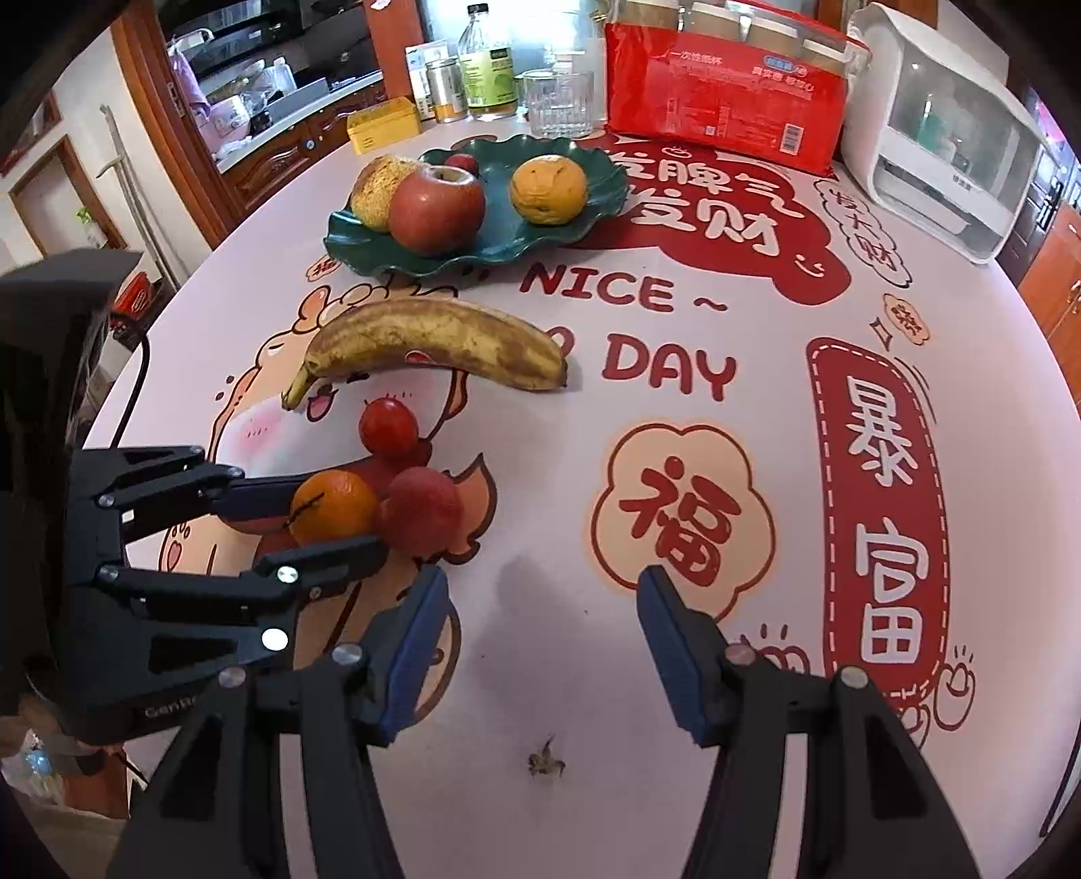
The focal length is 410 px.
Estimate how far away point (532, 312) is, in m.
0.224
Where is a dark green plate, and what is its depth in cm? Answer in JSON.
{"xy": [505, 236], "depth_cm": 25.6}
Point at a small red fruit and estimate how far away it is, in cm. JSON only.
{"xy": [388, 422], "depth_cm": 17.0}
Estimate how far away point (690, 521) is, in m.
0.163
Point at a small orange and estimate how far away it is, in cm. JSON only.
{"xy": [336, 505], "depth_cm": 14.3}
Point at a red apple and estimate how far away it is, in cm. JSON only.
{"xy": [437, 209], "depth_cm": 21.1}
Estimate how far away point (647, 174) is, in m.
0.311
